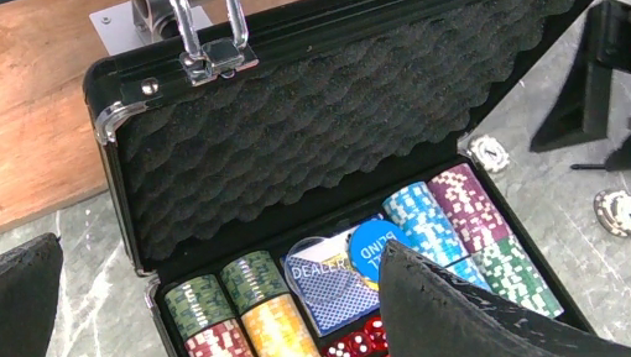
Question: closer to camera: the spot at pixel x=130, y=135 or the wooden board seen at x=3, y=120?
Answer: The spot at pixel x=130, y=135.

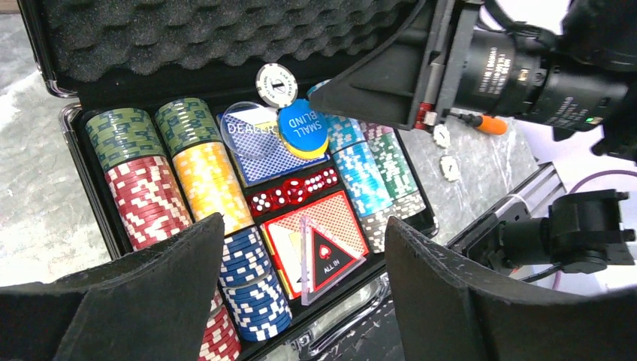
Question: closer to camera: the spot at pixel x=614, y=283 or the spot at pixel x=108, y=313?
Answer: The spot at pixel x=108, y=313.

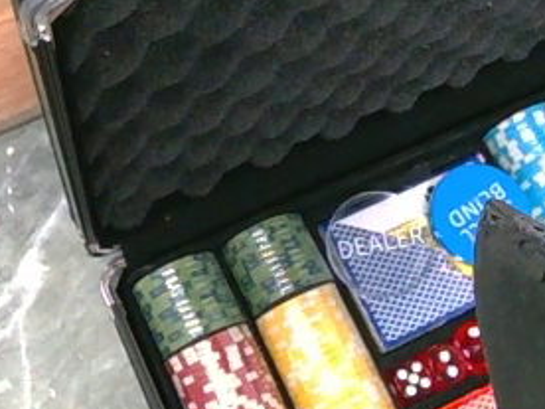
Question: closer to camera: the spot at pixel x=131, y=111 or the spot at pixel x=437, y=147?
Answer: The spot at pixel x=131, y=111.

